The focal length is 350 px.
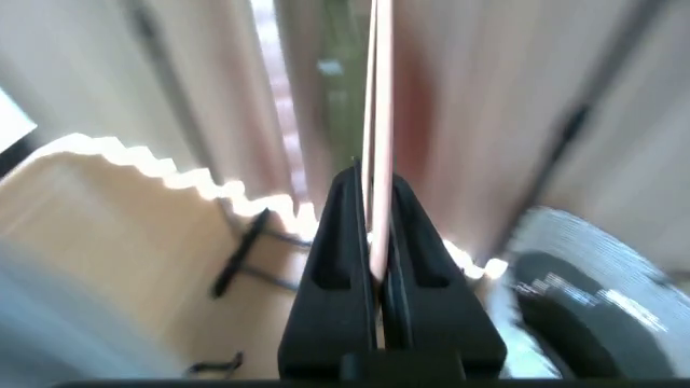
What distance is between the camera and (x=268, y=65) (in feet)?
2.464

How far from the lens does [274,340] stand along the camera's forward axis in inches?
40.53

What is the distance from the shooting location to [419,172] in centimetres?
93.6

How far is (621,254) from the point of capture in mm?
742

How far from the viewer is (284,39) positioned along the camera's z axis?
27.25 inches

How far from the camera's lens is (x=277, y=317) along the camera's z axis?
1067mm

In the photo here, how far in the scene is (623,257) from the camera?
73.8cm

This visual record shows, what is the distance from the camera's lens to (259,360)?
1003mm

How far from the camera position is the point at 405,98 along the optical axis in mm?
756
